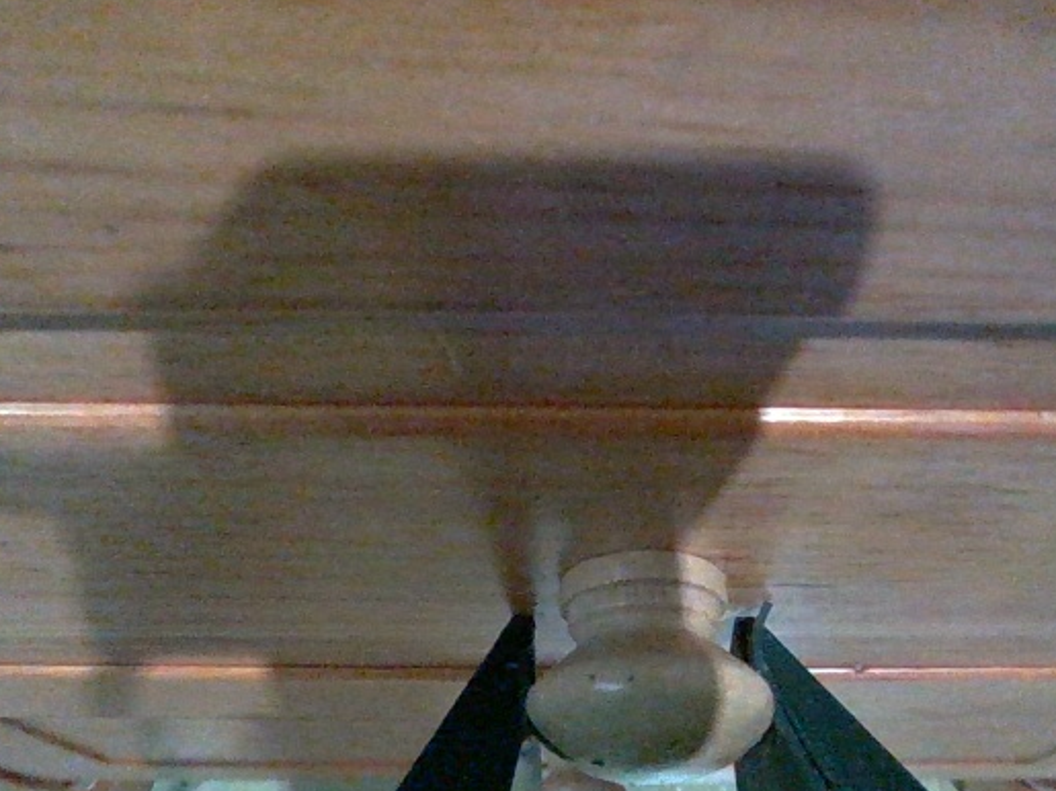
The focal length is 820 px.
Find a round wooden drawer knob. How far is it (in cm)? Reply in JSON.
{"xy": [646, 689], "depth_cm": 7.5}
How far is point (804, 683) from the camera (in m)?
0.080
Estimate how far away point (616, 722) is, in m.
0.076
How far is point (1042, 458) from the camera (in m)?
0.069
